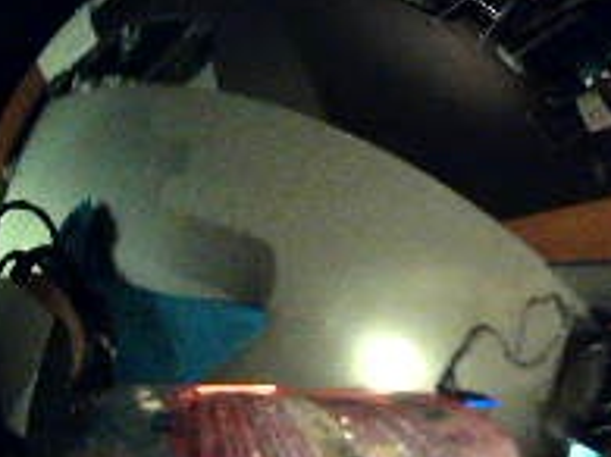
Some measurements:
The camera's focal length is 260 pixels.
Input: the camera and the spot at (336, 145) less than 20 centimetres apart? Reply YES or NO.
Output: NO
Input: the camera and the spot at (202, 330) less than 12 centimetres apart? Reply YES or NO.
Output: NO
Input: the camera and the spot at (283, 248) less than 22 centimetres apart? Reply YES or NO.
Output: NO
